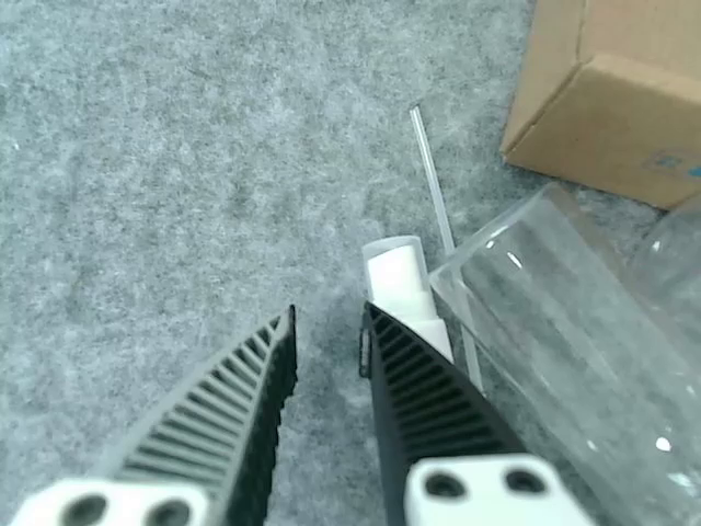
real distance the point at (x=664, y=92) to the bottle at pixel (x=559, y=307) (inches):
2.4
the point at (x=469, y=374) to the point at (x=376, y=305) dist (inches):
1.3
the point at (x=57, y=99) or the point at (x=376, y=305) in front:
point at (x=376, y=305)
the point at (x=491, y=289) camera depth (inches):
5.6
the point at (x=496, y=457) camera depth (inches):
3.2
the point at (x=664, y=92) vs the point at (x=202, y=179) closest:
point at (x=664, y=92)
